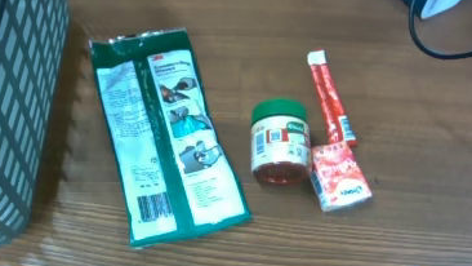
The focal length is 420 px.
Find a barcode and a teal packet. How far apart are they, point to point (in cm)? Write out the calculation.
Barcode: pixel (155, 205), depth ≈ 47.3 cm
Teal packet: pixel (181, 185), depth ≈ 48.6 cm
Difference across the image ≈ 3.7 cm
Depth difference = 48.6 - 47.3 = 1.3 cm
Straight-line distance = √(difference across the image² + depth difference²) = √(3.7² + 1.3²) = 3.9 cm
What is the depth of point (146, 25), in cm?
61.4
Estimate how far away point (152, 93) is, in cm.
53.7
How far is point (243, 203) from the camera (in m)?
0.480
